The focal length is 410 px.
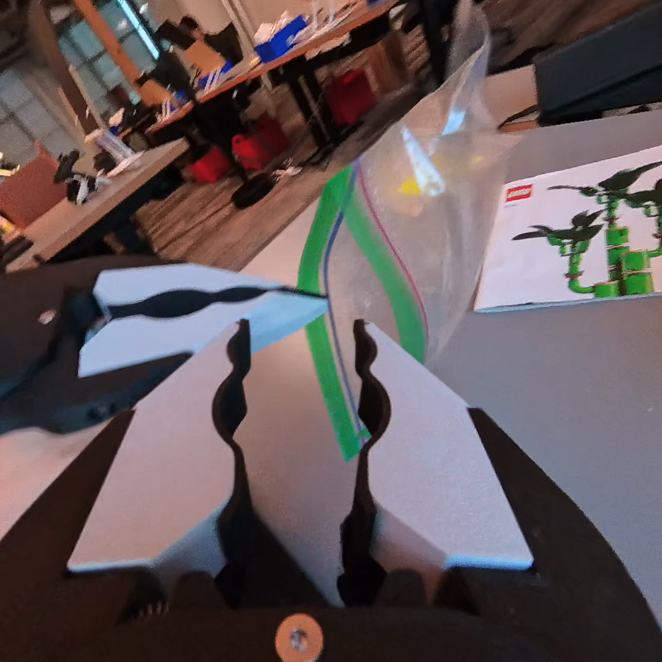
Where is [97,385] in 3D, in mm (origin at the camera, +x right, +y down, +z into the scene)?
(-82, 20, 136)

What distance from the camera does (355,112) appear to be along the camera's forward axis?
3.386 m

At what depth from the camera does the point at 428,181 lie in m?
0.163

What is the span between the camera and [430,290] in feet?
0.534

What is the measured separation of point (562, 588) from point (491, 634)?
0.054ft

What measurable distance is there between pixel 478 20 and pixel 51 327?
484mm

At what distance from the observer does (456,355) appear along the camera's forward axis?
30.6cm

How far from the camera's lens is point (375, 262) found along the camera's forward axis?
0.163 m

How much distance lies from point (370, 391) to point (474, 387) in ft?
0.649

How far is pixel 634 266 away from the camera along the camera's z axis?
11.49 inches

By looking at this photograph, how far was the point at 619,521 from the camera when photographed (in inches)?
7.55

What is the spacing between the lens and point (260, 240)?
8.667 ft

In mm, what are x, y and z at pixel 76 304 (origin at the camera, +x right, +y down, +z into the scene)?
(-109, -10, 166)

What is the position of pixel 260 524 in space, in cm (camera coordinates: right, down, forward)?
(-4.9, 13.2, 26.2)

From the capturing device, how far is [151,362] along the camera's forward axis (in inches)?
5.64
